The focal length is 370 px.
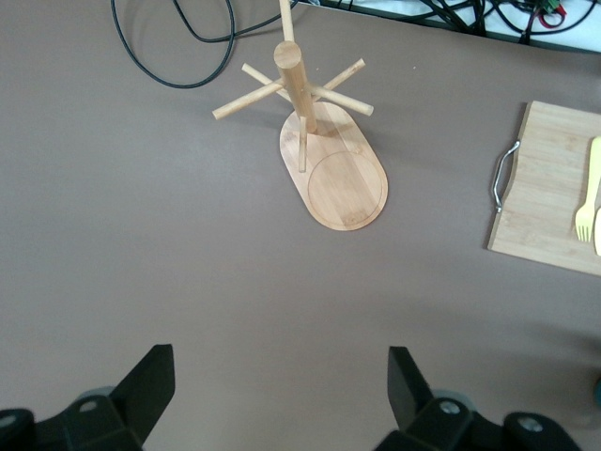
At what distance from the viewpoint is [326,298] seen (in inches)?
24.32

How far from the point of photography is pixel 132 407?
0.116m

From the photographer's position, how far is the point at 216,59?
608mm

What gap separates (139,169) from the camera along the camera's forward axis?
630mm

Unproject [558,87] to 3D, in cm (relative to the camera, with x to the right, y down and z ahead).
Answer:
(40.0, -22.3, 56.6)

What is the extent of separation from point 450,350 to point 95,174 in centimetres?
68.3

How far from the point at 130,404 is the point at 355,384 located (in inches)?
22.40

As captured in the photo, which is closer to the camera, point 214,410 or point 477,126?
point 477,126

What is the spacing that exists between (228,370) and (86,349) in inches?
10.47

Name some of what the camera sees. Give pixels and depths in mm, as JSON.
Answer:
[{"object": "mug tree", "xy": [333, 169], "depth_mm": 594}]

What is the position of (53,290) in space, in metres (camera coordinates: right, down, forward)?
(-0.456, 0.111, 0.657)

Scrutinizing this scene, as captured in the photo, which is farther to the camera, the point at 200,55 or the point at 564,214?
the point at 200,55

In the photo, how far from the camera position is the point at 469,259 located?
59.5 centimetres

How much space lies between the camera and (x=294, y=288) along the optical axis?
62.1cm

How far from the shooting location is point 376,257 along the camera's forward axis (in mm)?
607

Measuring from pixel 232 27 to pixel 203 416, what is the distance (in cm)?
67.4

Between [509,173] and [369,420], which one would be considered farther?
[369,420]

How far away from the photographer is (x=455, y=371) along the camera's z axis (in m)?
0.608
